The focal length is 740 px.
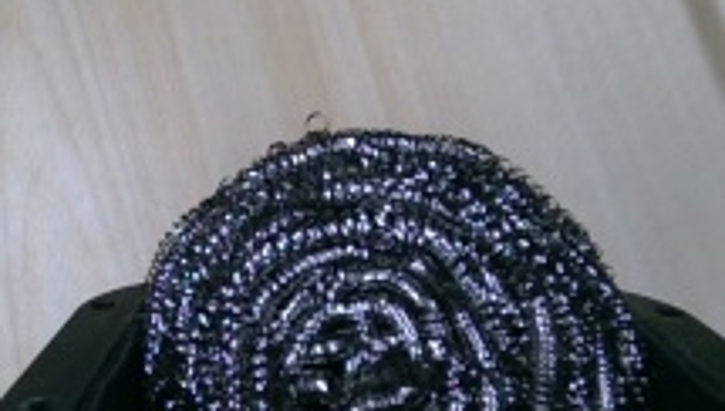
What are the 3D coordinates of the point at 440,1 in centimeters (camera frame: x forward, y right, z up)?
(17.8, 1.8, 4.7)

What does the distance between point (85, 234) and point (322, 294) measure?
10.3 centimetres

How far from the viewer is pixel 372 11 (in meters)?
0.18

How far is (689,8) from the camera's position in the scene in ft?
0.58

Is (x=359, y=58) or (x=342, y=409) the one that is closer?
(x=342, y=409)

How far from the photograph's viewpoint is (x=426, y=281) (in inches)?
3.00

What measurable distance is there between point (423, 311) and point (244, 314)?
0.74 inches

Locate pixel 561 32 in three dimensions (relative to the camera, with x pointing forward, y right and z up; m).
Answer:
(0.176, 0.045, 0.039)

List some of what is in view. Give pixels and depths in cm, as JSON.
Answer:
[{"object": "steel wool scrubber", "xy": [392, 402], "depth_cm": 7.4}]

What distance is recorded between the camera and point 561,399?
0.08 meters

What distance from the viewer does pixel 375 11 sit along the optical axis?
177mm

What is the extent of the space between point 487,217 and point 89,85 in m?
0.12

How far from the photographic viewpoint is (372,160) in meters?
0.08

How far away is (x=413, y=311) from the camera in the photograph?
0.08 meters

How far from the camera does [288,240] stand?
0.252 ft

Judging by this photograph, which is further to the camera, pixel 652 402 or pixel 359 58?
pixel 359 58

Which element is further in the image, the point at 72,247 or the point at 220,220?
the point at 72,247
